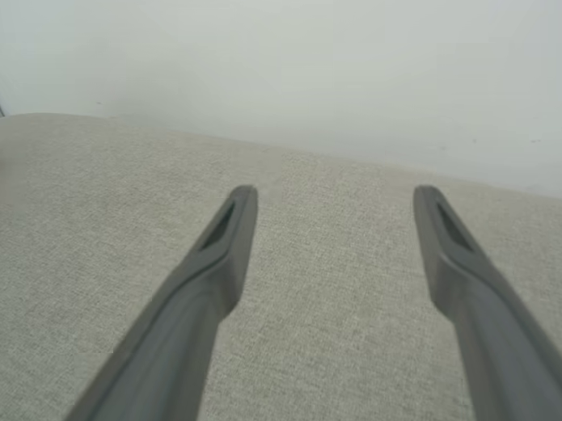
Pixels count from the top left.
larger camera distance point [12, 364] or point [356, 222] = point [356, 222]
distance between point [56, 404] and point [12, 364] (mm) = 45
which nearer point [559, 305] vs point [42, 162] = point [559, 305]
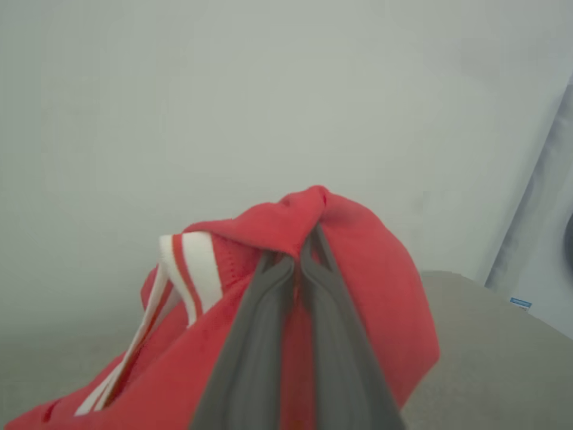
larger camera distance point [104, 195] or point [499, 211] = point [499, 211]
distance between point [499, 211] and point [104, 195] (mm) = 957
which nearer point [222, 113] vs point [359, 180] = point [222, 113]
